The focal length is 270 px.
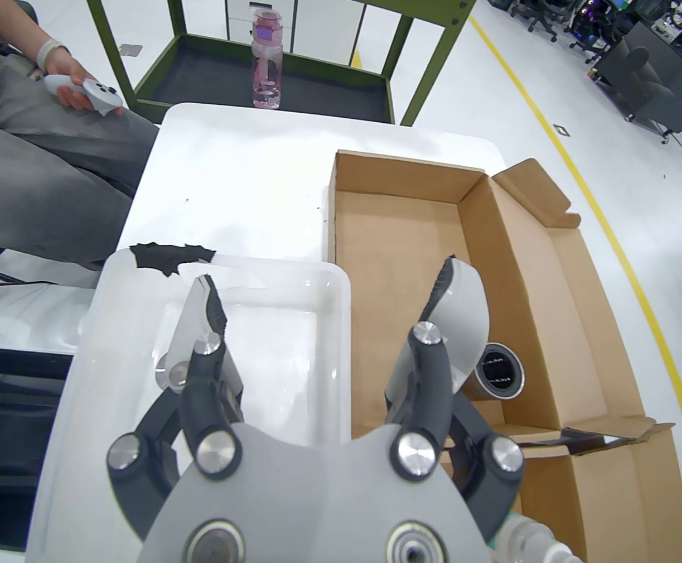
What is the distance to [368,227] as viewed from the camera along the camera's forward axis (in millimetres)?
371

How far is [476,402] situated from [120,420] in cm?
36.4

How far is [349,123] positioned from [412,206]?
197mm

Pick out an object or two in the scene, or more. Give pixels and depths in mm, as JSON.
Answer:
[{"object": "green cart", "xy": [326, 92], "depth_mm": 774}, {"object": "white table", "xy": [248, 169], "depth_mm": 377}, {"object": "pink bottle", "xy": [267, 58], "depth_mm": 588}]

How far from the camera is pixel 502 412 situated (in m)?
0.307

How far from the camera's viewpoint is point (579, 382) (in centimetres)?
31.0

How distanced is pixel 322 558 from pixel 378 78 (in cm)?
103.0

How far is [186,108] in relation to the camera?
0.402 meters

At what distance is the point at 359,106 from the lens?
2.543ft

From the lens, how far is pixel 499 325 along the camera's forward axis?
32.5 cm

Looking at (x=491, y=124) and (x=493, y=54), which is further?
(x=493, y=54)

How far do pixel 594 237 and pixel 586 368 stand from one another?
1.573 meters

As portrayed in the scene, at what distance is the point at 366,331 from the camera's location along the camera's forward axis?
1.034ft

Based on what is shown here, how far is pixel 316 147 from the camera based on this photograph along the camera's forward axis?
41.7 cm

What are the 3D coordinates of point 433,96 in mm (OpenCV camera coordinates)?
(602, -1213, 1674)

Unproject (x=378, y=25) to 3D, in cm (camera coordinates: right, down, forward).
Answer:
(31.2, -208.8, 199.6)

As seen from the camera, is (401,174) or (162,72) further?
(162,72)

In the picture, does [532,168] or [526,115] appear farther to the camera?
[526,115]
